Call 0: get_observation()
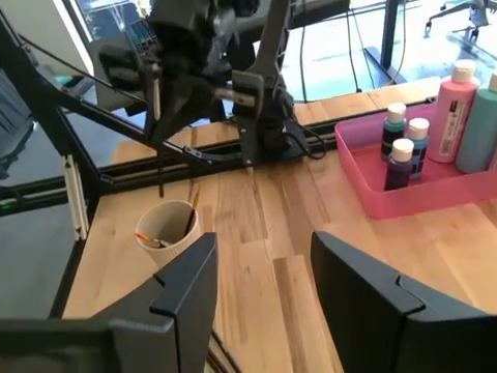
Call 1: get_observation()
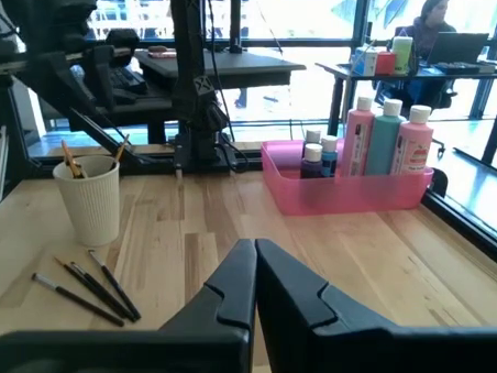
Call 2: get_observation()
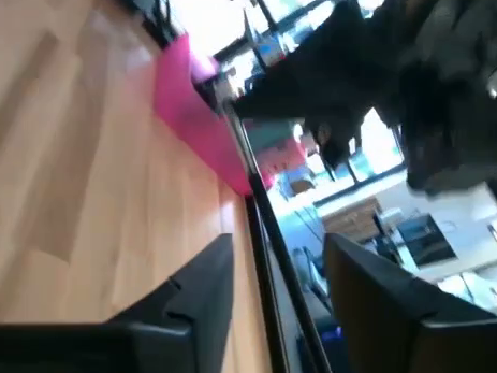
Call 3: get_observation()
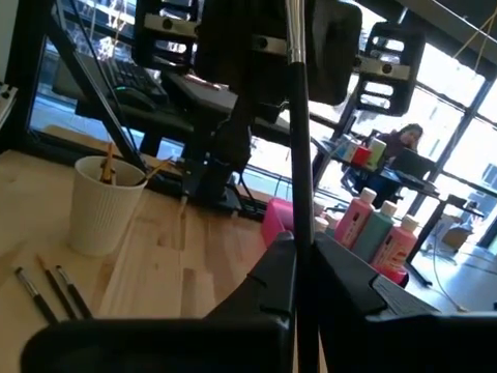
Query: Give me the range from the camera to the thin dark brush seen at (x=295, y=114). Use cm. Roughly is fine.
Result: 10 cm
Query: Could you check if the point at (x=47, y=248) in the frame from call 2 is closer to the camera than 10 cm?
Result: no
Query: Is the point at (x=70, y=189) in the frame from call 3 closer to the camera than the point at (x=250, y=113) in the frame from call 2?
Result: no
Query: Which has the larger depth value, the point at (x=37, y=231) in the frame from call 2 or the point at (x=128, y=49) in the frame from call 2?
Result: the point at (x=128, y=49) in the frame from call 2
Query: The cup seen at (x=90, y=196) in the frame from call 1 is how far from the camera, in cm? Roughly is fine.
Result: 44 cm
